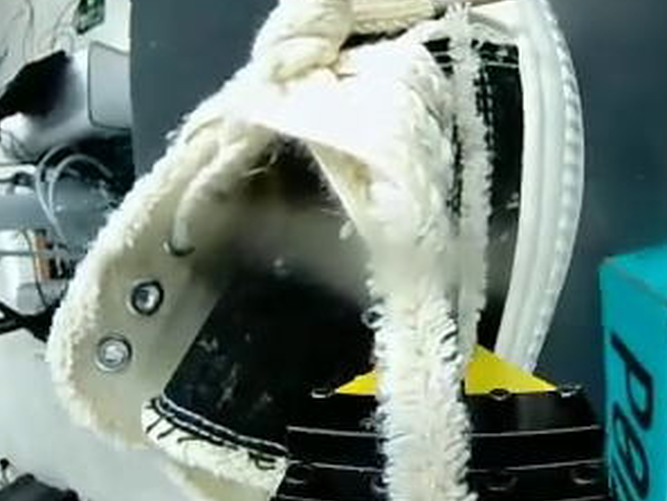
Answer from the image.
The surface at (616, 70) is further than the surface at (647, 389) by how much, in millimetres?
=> 76
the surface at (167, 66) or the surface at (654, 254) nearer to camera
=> surface at (654, 254)
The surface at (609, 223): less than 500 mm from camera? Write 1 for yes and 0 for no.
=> 1
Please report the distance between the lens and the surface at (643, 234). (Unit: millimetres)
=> 316
